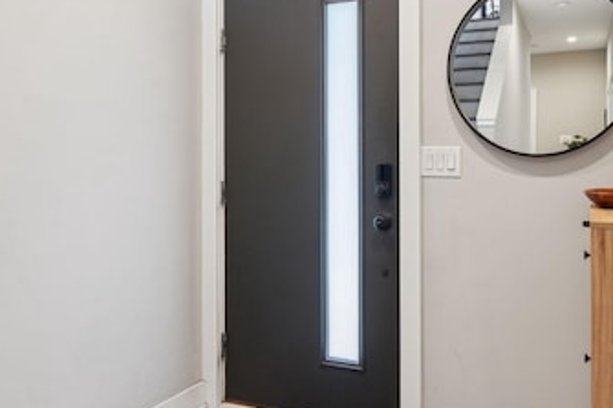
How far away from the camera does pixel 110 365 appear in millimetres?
2334

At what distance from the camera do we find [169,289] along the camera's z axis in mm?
2629

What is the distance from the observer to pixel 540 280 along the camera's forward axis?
78.2 inches

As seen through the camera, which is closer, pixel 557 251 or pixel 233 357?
pixel 557 251

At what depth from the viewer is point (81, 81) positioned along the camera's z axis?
2178mm

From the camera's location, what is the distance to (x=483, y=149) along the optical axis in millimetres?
2089

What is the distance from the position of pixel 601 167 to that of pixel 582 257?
36cm

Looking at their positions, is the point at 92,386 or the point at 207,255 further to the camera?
the point at 207,255

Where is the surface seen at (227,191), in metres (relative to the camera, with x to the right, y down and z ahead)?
(-0.40, -0.07, 2.76)

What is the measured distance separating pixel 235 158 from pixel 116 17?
84cm

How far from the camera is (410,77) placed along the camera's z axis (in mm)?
2200

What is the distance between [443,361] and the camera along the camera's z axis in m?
2.20

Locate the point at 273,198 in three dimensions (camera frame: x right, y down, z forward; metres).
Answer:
(-0.15, -0.03, 2.62)

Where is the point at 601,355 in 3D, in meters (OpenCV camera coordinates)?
(0.81, 0.42, 1.31)

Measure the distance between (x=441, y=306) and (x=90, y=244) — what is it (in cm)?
151

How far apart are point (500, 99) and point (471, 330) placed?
100 centimetres

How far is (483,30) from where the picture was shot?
2.05 meters

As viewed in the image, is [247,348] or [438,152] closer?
[438,152]

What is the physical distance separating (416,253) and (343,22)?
115 centimetres

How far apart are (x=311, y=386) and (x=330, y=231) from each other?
78 centimetres

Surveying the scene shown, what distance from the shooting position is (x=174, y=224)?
8.73 ft
